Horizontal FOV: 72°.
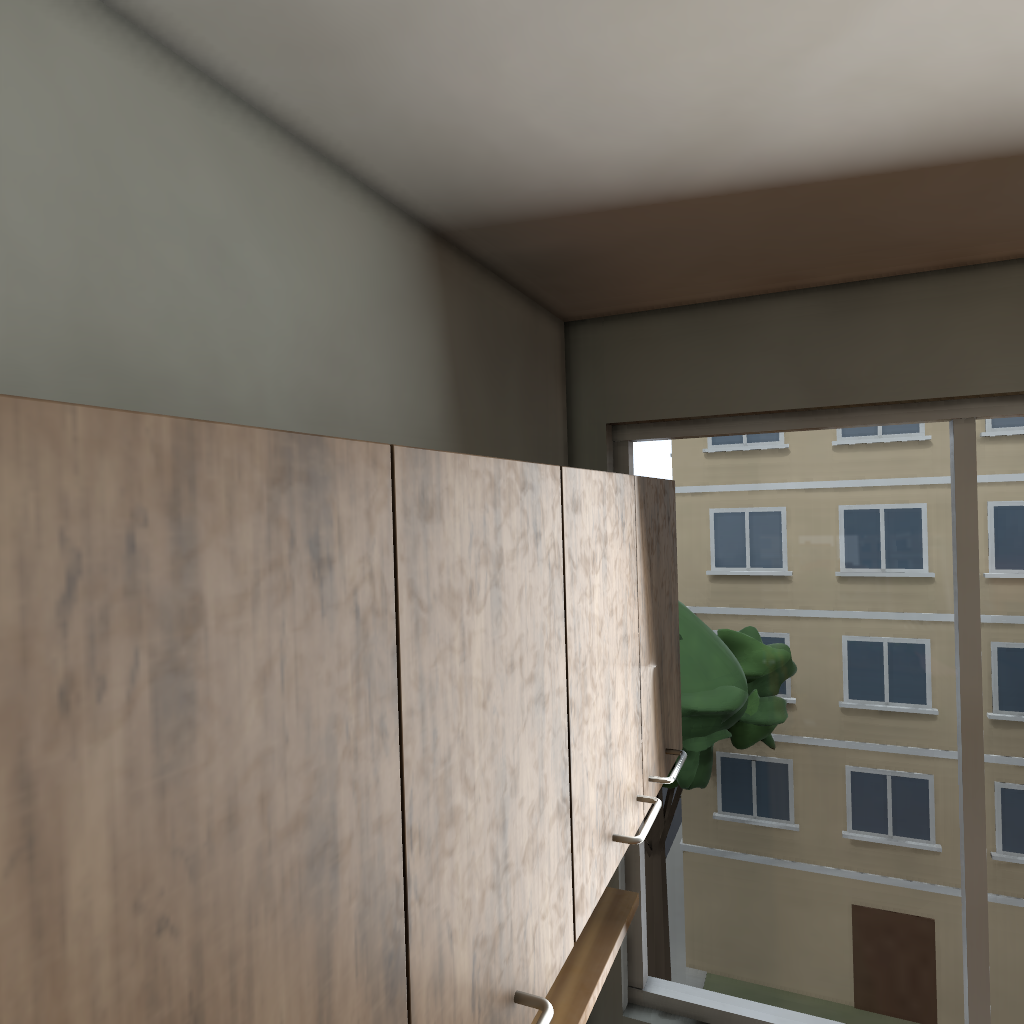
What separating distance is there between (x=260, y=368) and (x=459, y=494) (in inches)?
13.81

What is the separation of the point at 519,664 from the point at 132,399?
0.437m

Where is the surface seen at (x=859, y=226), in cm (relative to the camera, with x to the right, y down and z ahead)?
(58.8, -48.3, 119.1)

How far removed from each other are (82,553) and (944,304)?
1613 millimetres

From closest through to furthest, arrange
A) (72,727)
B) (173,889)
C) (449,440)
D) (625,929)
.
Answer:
(72,727), (173,889), (449,440), (625,929)

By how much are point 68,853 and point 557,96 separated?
820 mm

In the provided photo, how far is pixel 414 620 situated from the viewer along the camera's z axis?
0.513m

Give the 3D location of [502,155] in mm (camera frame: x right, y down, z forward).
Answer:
(-12, -464, 916)

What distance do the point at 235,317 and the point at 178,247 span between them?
8.9 centimetres

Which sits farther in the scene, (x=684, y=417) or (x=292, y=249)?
(x=684, y=417)

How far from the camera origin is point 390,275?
103.9cm

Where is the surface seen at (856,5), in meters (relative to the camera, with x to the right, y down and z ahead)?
(0.321, -0.473, 0.656)

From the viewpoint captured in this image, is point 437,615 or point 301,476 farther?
point 437,615

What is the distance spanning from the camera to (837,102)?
32.14 inches

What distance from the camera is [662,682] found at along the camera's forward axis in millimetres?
1292

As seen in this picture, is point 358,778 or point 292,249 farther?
point 292,249

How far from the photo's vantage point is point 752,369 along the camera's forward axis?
5.172 feet

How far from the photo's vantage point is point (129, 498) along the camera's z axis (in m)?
0.303

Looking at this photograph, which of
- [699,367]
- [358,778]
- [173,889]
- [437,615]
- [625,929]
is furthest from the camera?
[699,367]

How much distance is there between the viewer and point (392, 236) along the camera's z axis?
104.7 centimetres

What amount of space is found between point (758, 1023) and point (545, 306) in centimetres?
173.9

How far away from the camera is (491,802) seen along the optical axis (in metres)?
0.623

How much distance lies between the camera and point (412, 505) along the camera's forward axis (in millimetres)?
514
